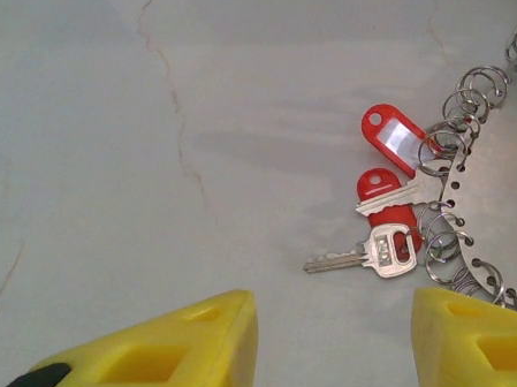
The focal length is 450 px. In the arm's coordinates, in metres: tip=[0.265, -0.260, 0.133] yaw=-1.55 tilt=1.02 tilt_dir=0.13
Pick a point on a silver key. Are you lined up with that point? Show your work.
Silver key: pixel (370, 257)
Spot straight below the gripper: (382, 368)
Gap right in the picture ~ -0.002 m
Gap up in the picture ~ 0.047 m
Picture right, in the arm's axes = (cos(yaw), sin(yaw)) = (cos(-1.55), sin(-1.55)) = (0.021, -1.000)
Picture up, in the arm's axes = (-sin(yaw), cos(yaw)) = (1.000, 0.021)
Move = gap right * picture right + gap up * picture up = -0.002 * (0.021, -1.000) + 0.047 * (1.000, 0.021) = (0.047, 0.003) m
New position = tip + move = (0.265, -0.260) + (0.047, 0.003) = (0.312, -0.257) m
Length of the move = sqrt(0.047**2 + 0.003**2) = 0.047 m
Lined up (within 0.02 m)? 0.047 >= 0.02, so no
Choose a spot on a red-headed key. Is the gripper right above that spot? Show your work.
Red-headed key: pixel (384, 188)
Spot straight below the gripper: (382, 368)
Gap right in the picture ~ 0.007 m
Gap up in the picture ~ 0.082 m
Picture right, in the arm's axes = (cos(yaw), sin(yaw)) = (cos(-1.55), sin(-1.55)) = (0.021, -1.000)
Picture up, in the arm's axes = (-sin(yaw), cos(yaw)) = (1.000, 0.021)
Move = gap right * picture right + gap up * picture up = 0.007 * (0.021, -1.000) + 0.082 * (1.000, 0.021) = (0.082, -0.005) m
New position = tip + move = (0.265, -0.260) + (0.082, -0.005) = (0.347, -0.265) m
Length of the move = sqrt(0.082**2 + (-0.005)**2) = 0.082 m
Lined up (within 0.02 m)? 0.082 >= 0.02, so no
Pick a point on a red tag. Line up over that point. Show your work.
Red tag: pixel (393, 131)
Spot straight below the gripper: (382, 368)
Gap right in the picture ~ 0.014 m
Gap up in the picture ~ 0.108 m
Picture right, in the arm's axes = (cos(yaw), sin(yaw)) = (cos(-1.55), sin(-1.55)) = (0.021, -1.000)
Picture up, in the arm's axes = (-sin(yaw), cos(yaw)) = (1.000, 0.021)
Move = gap right * picture right + gap up * picture up = 0.014 * (0.021, -1.000) + 0.108 * (1.000, 0.021) = (0.108, -0.012) m
New position = tip + move = (0.265, -0.260) + (0.108, -0.012) = (0.373, -0.272) m
Length of the move = sqrt(0.108**2 + (-0.012)**2) = 0.109 m
Already lined up (within 0.02 m)? 0.109 >= 0.02, so no
